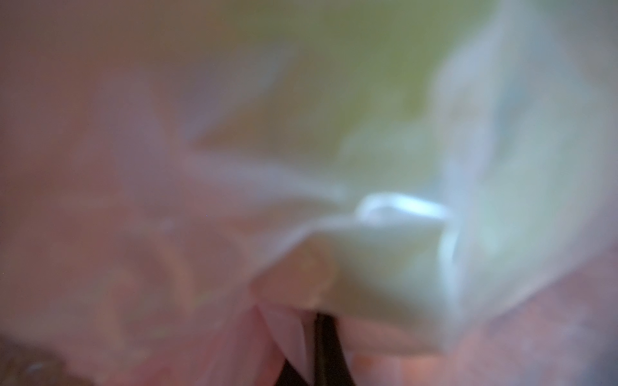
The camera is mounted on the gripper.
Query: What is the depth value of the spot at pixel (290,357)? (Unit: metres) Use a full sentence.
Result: The photo places the spot at pixel (290,357) at a depth of 0.063 m.
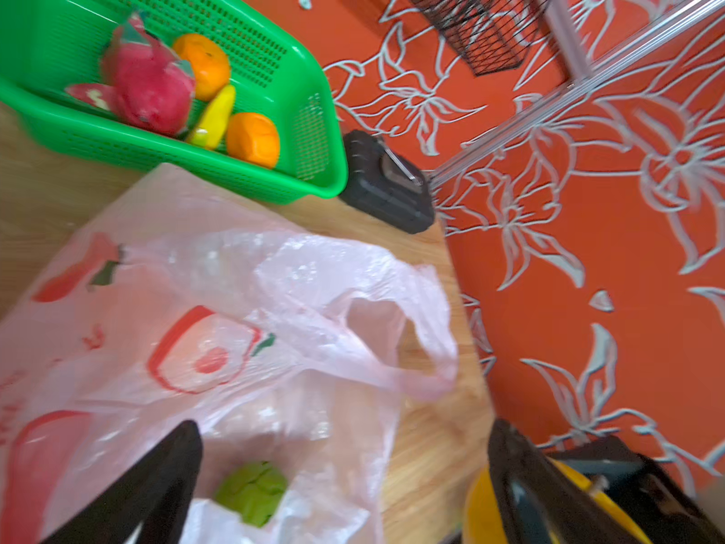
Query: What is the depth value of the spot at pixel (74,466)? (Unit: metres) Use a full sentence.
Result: The photo places the spot at pixel (74,466) at a depth of 0.124 m.
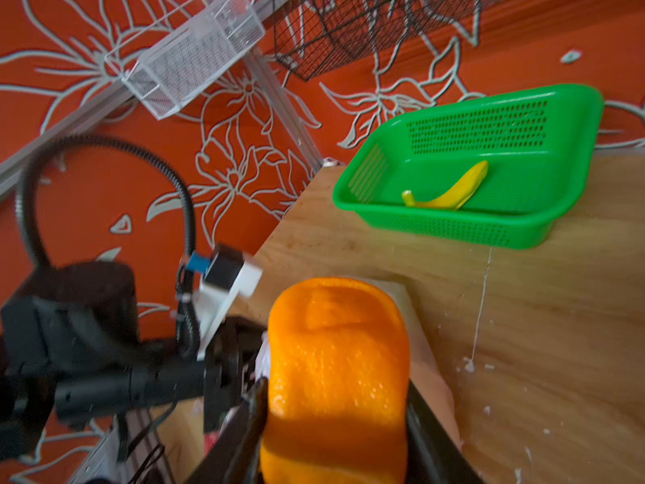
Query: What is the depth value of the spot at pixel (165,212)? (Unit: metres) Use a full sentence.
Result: The photo places the spot at pixel (165,212) at a depth of 0.626 m.
